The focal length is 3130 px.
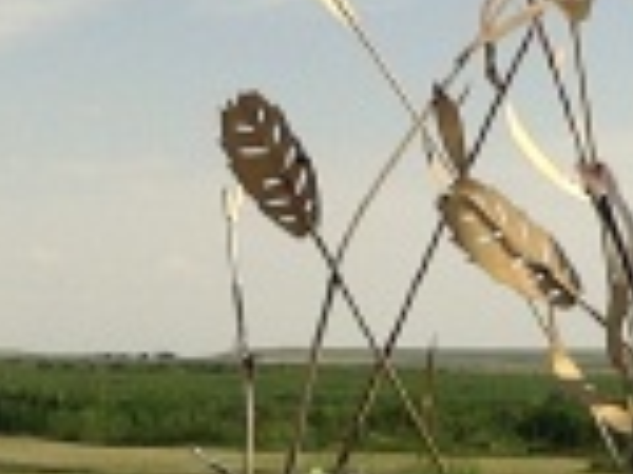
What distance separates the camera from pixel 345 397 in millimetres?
49212

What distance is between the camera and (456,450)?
104 ft

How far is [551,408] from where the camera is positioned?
114 feet

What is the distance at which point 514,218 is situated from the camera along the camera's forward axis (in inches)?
606

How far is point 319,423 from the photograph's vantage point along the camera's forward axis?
118 feet

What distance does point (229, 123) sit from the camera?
17.1m

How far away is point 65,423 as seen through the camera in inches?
1376
